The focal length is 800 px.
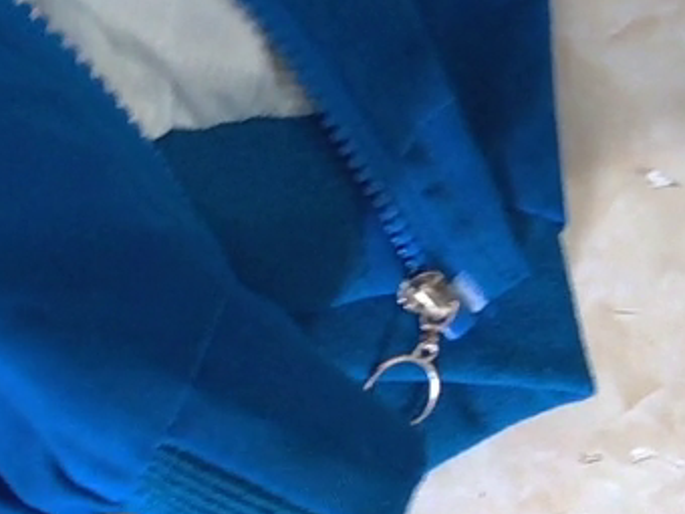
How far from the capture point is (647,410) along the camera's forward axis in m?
0.226

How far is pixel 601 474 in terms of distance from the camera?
0.714 ft

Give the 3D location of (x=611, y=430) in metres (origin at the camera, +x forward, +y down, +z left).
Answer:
(0.221, 0.049, -0.075)

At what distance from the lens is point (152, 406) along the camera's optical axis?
11.3cm

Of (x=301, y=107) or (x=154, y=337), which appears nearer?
(x=154, y=337)

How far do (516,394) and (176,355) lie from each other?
0.110 metres

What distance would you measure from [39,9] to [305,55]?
5.3cm

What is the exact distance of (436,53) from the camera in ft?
0.604

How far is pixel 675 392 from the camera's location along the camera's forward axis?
0.230 meters

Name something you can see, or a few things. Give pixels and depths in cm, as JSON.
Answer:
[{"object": "silver zipper slider", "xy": [426, 301], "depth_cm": 18.1}]

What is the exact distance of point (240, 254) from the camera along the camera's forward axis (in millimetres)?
168

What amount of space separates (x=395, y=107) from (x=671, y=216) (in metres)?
0.108

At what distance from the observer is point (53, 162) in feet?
0.398

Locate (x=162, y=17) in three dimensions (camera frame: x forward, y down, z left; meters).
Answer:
(0.158, -0.047, 0.036)

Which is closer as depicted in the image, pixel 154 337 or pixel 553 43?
pixel 154 337

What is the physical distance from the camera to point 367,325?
0.599 ft

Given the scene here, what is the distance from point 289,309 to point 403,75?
2.31 inches

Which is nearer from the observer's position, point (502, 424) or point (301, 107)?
point (301, 107)
